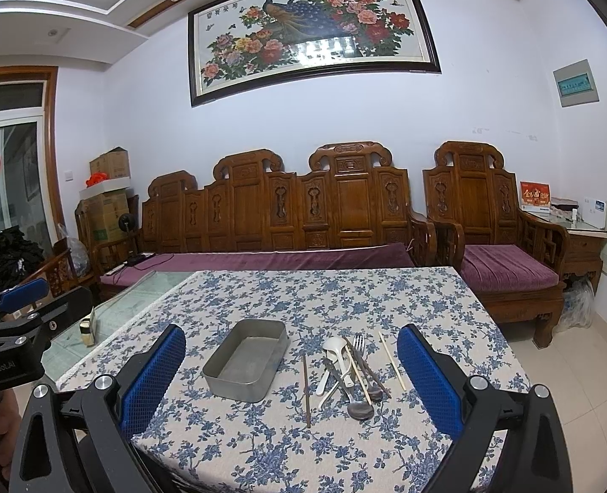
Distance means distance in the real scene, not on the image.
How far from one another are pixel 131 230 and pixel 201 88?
4.184ft

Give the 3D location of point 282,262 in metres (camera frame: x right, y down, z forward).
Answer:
(-0.116, 0.088, 1.440)

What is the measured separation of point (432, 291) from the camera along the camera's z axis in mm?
735

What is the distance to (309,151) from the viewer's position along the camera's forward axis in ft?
5.350

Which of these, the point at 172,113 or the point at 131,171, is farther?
the point at 131,171

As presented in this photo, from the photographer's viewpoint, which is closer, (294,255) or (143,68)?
(294,255)

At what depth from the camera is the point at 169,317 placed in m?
0.731

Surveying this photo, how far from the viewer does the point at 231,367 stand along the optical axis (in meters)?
0.508

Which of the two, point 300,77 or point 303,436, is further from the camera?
point 300,77

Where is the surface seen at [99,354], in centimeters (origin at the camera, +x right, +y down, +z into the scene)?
(-57.7, 30.2, 52.1)

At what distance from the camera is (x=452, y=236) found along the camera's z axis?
1011 mm

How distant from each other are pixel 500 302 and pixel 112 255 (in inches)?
98.42

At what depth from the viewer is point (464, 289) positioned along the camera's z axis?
71.2 cm

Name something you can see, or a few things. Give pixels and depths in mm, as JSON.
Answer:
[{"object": "pale chopstick", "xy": [391, 361], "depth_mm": 480}, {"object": "empty rectangular metal tin", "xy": [247, 365], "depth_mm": 511}, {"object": "dark chopstick", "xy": [306, 391], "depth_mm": 433}]

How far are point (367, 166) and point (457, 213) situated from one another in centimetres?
63.9

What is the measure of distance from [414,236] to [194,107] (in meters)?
1.810

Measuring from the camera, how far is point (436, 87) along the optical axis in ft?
4.289

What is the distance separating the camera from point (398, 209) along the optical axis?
1.509 metres
